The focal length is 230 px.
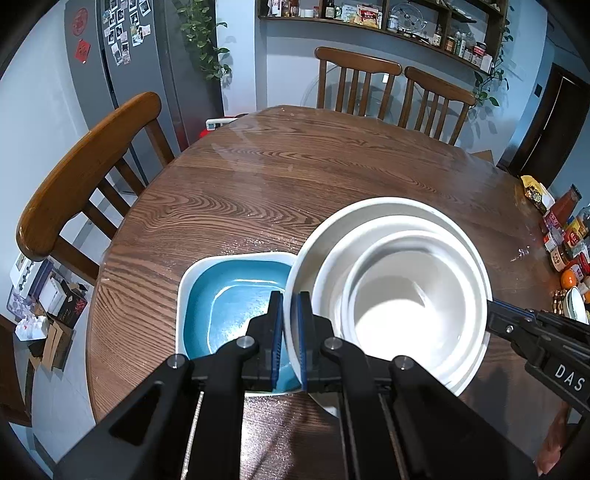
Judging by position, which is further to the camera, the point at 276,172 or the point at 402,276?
the point at 276,172

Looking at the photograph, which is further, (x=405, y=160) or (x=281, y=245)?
(x=405, y=160)

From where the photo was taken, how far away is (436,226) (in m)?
0.121

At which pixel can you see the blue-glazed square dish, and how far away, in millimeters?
(229, 299), 214 millimeters

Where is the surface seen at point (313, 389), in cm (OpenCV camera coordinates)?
(0.6, 4.9, 6.4)

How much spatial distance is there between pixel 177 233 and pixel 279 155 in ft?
0.727

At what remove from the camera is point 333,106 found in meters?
1.039

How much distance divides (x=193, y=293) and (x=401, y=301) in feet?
0.592

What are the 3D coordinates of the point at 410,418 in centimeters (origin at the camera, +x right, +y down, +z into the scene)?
(3.1, 4.8, 4.1)

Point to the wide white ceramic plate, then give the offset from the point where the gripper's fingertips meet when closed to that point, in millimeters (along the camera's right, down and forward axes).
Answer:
[372,211], offset (47, -53, 0)

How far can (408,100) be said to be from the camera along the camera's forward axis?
846mm

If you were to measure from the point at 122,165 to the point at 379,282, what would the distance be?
1.641 ft

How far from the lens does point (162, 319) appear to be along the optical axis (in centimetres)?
20.6

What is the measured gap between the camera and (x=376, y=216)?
0.132 meters

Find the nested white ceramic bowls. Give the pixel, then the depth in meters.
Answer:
[406, 307], 0.122 meters

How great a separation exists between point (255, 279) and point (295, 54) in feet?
4.223

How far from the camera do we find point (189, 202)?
308 mm

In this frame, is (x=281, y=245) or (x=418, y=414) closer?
(x=418, y=414)

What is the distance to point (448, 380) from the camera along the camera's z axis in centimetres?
7.9

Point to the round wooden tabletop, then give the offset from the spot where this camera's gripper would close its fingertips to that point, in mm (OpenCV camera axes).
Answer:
(295, 177), offset (0, -135, 216)

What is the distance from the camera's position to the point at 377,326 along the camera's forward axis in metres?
0.120
